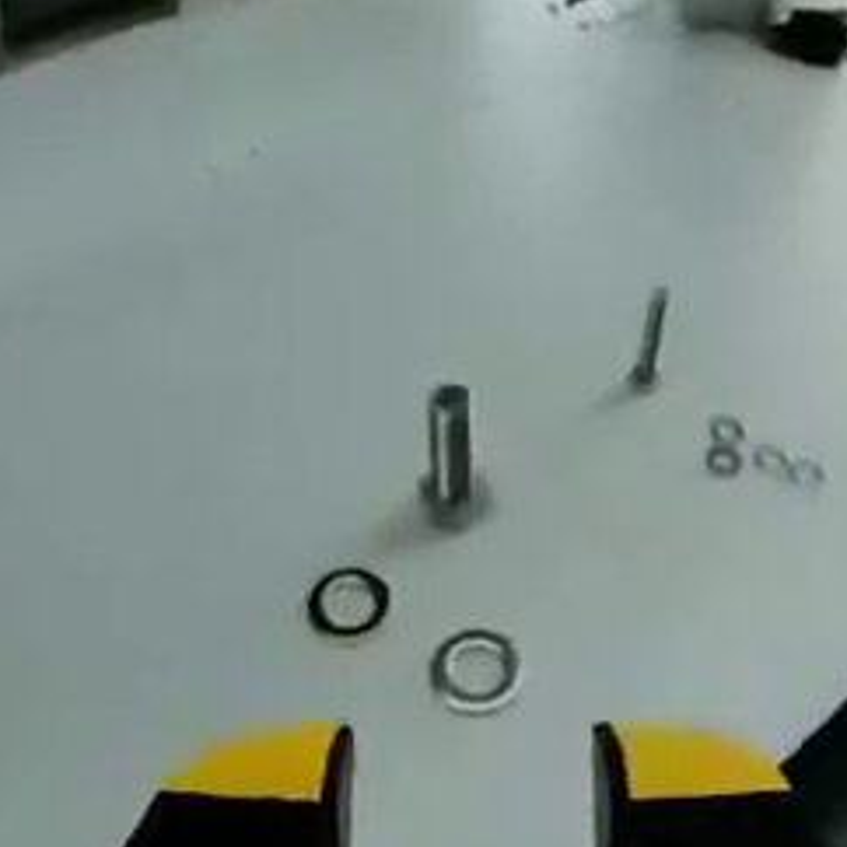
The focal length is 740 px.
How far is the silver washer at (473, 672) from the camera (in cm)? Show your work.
Physical size ≈ 3.6 cm
Endpoints: (428, 672), (519, 672)
Size in the image = 519 − 428 = 91 px
Depth = focal length × physical size / size in the image = 740 × 3.6 / 91 = 29.3 cm
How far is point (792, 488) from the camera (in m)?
0.340
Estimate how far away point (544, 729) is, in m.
0.262
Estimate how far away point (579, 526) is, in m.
0.329
